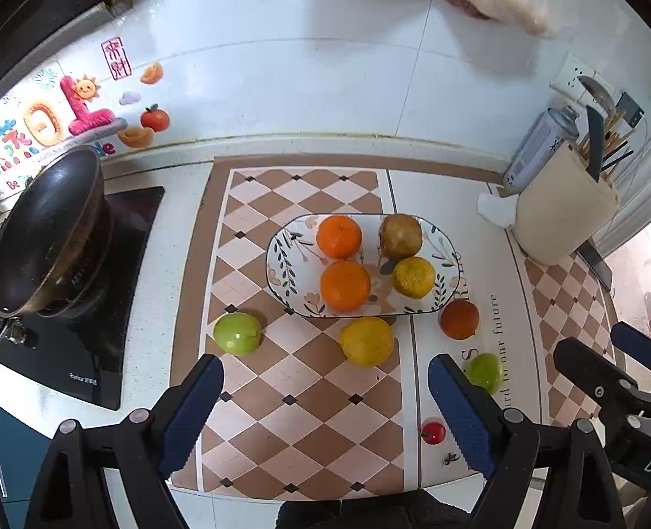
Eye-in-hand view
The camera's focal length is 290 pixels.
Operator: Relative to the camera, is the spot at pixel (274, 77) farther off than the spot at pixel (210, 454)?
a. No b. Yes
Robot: b
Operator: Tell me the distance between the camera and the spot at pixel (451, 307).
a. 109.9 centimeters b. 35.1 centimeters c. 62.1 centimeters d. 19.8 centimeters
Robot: b
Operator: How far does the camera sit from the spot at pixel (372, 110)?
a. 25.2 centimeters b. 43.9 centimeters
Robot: b
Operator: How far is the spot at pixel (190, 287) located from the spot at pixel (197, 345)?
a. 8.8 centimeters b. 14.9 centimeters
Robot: a
